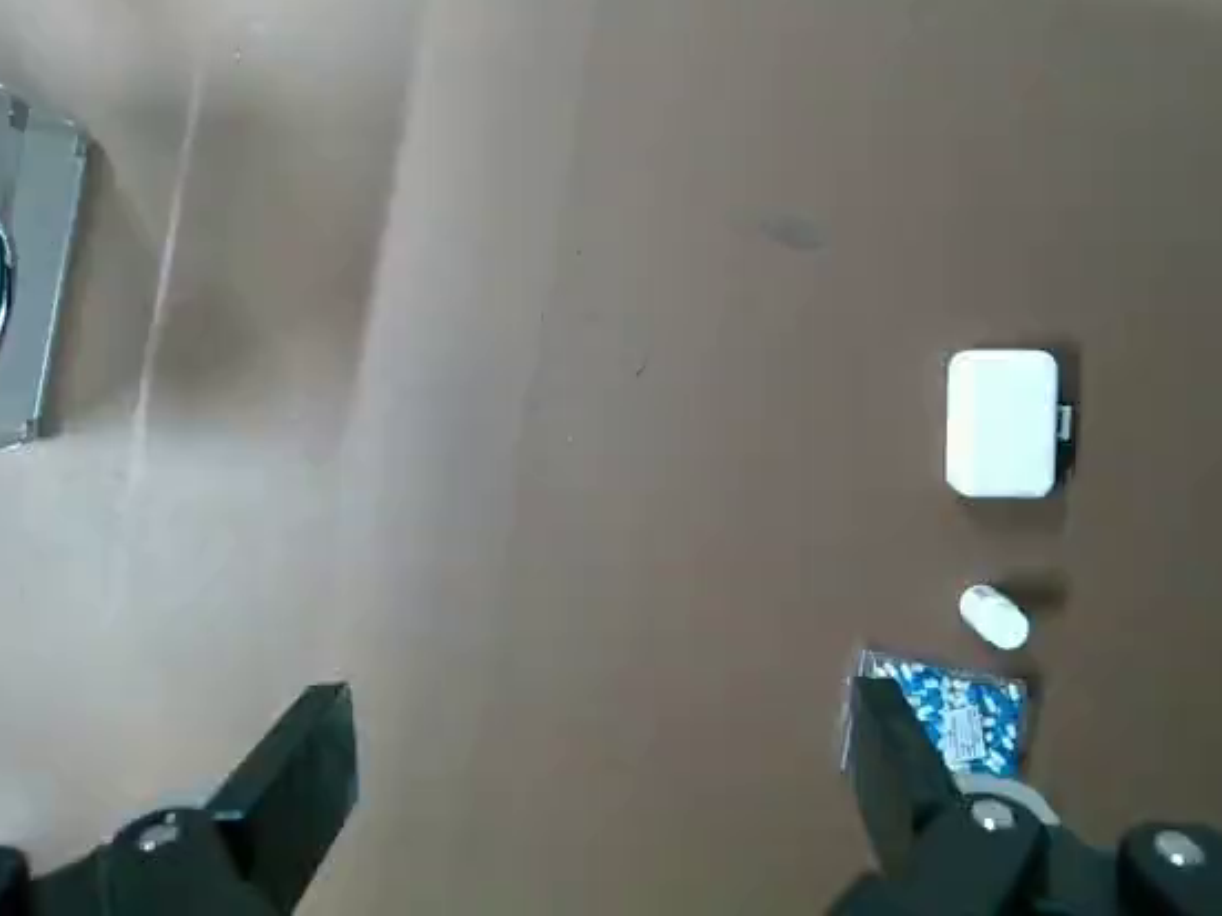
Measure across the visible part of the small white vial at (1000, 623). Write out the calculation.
Actual size ≈ 5.7 cm
Edge pixels: (966, 589), (1021, 644)
Apparent size = sqrt((1021 - 966)^2 + (644 - 589)^2) = 78 px
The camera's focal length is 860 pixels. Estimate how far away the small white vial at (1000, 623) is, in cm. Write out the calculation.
Distance from the camera = focal length * actual size / apparent size = 860 * 5.7 / 78 = 62.8 cm
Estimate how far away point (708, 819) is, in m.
0.675
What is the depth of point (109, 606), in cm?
67.1
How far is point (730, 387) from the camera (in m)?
0.658
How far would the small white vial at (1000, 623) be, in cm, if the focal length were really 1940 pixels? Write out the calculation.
Distance from the camera = focal length * actual size / apparent size = 1940 * 5.7 / 78 = 141.8 cm
